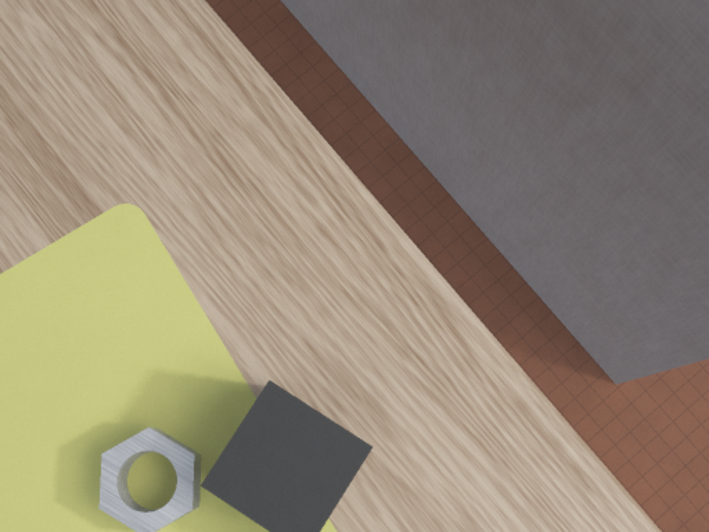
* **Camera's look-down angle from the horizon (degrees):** 80
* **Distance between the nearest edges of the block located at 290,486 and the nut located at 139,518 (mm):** 7
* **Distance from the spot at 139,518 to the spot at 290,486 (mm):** 71
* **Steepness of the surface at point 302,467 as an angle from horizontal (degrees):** 0
